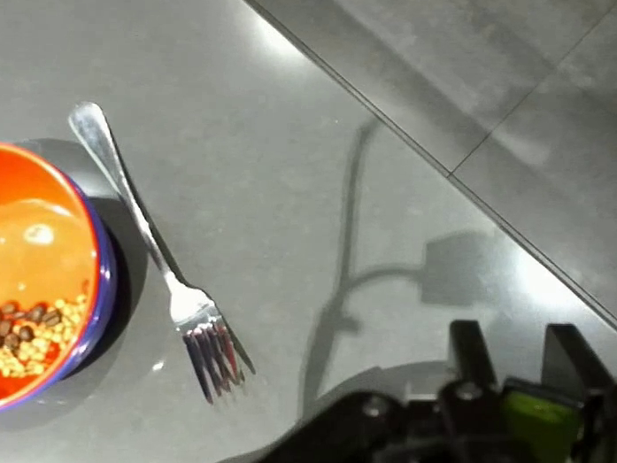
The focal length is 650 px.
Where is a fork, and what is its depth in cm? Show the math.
Pixel: (139, 215)
Edge pixels: (91, 103), (232, 388)
Span in pixels = √((232 - 91)² + (388 - 103)²) = 318 px
Actual span ≈ 19.3 cm
Distance from the camera = focal length · actual span / span in pixels = 650 · 19.3 / 318 = 39.4 cm
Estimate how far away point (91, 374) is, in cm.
36.8
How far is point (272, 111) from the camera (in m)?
0.377
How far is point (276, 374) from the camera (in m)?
0.355
